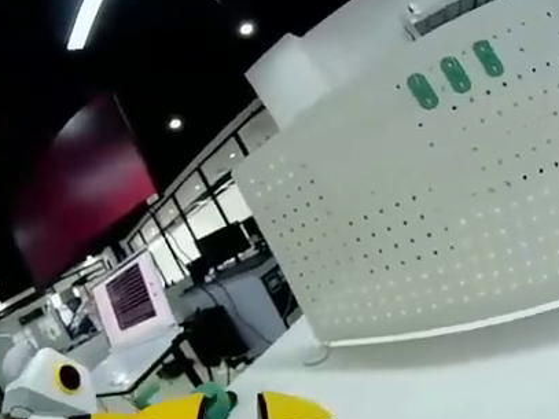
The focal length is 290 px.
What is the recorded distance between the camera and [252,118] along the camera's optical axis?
12.728 ft

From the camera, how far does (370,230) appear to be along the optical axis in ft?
1.303

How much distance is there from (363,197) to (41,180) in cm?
83.3

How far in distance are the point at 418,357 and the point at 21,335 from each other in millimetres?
5840

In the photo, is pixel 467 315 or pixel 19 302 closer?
pixel 467 315

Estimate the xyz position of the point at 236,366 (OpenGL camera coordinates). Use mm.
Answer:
(-334, -1323, -2192)

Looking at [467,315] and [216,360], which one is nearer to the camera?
[467,315]

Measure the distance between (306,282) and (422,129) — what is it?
1.022 feet

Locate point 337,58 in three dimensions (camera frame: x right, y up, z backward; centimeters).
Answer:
(61.5, 151.1, -258.2)

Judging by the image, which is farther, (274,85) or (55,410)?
(274,85)

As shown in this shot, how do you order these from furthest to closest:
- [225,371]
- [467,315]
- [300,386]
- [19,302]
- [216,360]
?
[19,302] > [216,360] > [225,371] > [300,386] > [467,315]

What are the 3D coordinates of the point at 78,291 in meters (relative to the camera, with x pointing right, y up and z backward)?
(-3.785, -1.461, -4.396)

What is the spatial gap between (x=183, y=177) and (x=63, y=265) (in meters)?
4.518

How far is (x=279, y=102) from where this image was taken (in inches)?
111.90

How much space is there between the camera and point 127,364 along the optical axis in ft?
1.868

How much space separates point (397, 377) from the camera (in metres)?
0.321

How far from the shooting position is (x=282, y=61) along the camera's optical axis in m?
2.694

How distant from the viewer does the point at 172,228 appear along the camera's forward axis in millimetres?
5377

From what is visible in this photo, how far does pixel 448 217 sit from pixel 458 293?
106 mm

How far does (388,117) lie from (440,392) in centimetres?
33.2

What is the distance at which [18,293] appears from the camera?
12.169ft

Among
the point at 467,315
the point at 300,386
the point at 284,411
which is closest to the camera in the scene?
the point at 284,411

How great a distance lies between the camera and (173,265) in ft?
17.686
